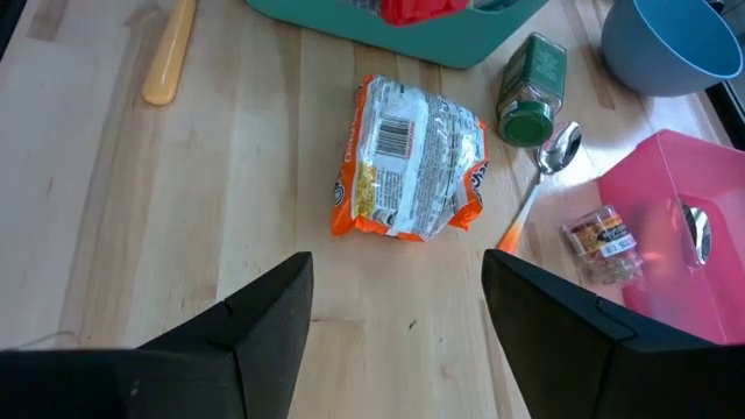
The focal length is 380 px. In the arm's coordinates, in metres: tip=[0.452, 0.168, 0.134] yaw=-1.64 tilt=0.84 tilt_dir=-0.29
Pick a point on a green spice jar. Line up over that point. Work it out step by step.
Green spice jar: pixel (531, 93)
Spot straight below the gripper: (332, 335)
Gap right in the image: about 0.156 m
Gap up in the image: about 0.197 m
Image right, in the arm's axes = (cos(yaw), sin(yaw)) = (cos(-1.64), sin(-1.64)) = (-0.069, -0.998)
Image up, in the arm's axes = (-sin(yaw), cos(yaw)) = (0.998, -0.069)
Move = gap right * image right + gap up * image up = 0.156 * (-0.069, -0.998) + 0.197 * (0.998, -0.069) = (0.186, -0.169) m
Target = tip + move = (0.452, 0.168) + (0.186, -0.169) = (0.638, -0.001) m
Distance to move = sqrt(0.186^2 + (-0.169)^2) = 0.251 m
Lined up to begin with (within 0.02 m)? 0.251 >= 0.02, so no
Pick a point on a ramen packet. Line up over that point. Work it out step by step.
Ramen packet: pixel (414, 163)
Spot straight below the gripper: (332, 335)
Gap right in the image: about 0.047 m
Gap up in the image: about 0.109 m
Image right, in the arm's axes = (cos(yaw), sin(yaw)) = (cos(-1.64), sin(-1.64)) = (-0.069, -0.998)
Image up, in the arm's axes = (-sin(yaw), cos(yaw)) = (0.998, -0.069)
Move = gap right * image right + gap up * image up = 0.047 * (-0.069, -0.998) + 0.109 * (0.998, -0.069) = (0.106, -0.054) m
Target = tip + move = (0.452, 0.168) + (0.106, -0.054) = (0.558, 0.114) m
Distance to move = sqrt(0.106^2 + (-0.054)^2) = 0.119 m
Lined up to begin with (within 0.02 m)? 0.119 >= 0.02, so no
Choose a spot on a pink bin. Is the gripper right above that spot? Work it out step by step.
Pink bin: pixel (673, 302)
Spot straight below the gripper: (332, 335)
Gap right in the image: about 0.250 m
Gap up in the image: about 0.028 m
Image right, in the arm's axes = (cos(yaw), sin(yaw)) = (cos(-1.64), sin(-1.64)) = (-0.069, -0.998)
Image up, in the arm's axes = (-sin(yaw), cos(yaw)) = (0.998, -0.069)
Move = gap right * image right + gap up * image up = 0.250 * (-0.069, -0.998) + 0.028 * (0.998, -0.069) = (0.011, -0.251) m
Target = tip + move = (0.452, 0.168) + (0.011, -0.251) = (0.463, -0.083) m
Distance to move = sqrt(0.011^2 + (-0.251)^2) = 0.251 m
Lined up (within 0.02 m)? 0.251 >= 0.02, so no
